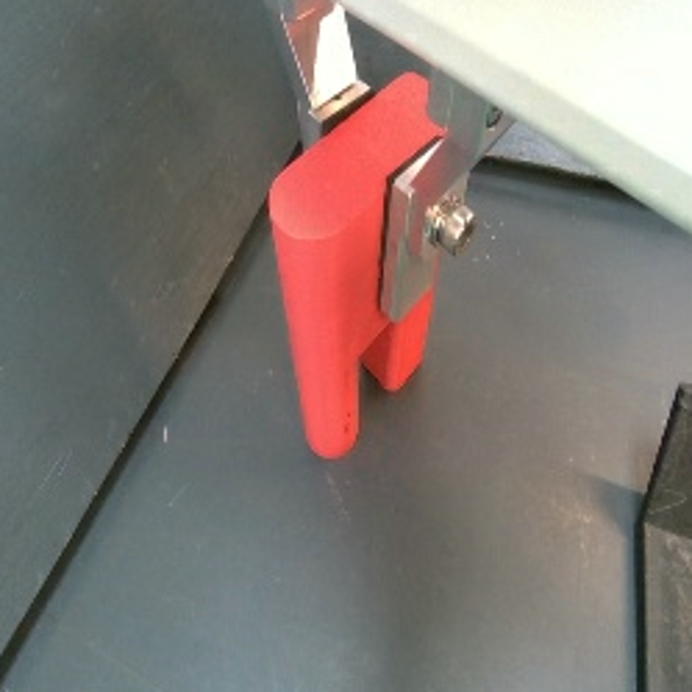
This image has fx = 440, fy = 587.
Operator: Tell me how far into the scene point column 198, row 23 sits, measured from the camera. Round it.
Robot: 25 centimeters
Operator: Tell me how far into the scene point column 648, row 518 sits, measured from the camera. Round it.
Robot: 16 centimeters
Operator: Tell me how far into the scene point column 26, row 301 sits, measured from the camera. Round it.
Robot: 17 centimeters
